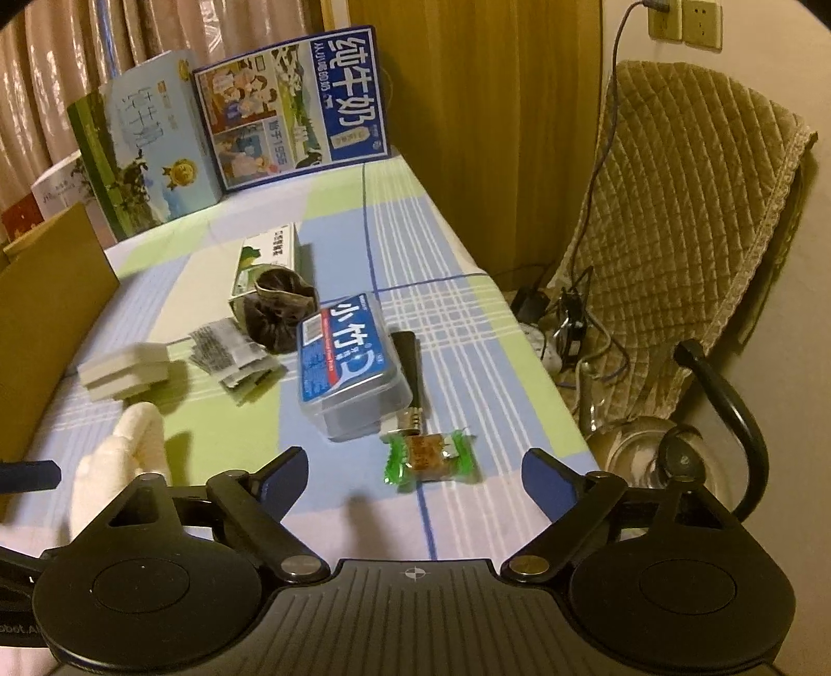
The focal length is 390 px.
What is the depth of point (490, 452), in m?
0.199
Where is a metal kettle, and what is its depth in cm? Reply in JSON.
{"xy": [650, 451], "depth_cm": 32.9}
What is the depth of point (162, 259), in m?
0.419
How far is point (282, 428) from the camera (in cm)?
22.4
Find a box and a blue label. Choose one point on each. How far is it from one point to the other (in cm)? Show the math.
Box: at (139, 134), depth ~ 39.8 cm
Blue label: at (338, 343), depth ~ 21.5 cm
Difference in the image plane ~ 49.4 cm
Depth difference = 39.8 - 21.5 = 18.3 cm
Total distance = sqrt(difference in the image plane**2 + depth difference**2) = sqrt(49.4**2 + 18.3**2) = 52.7 cm
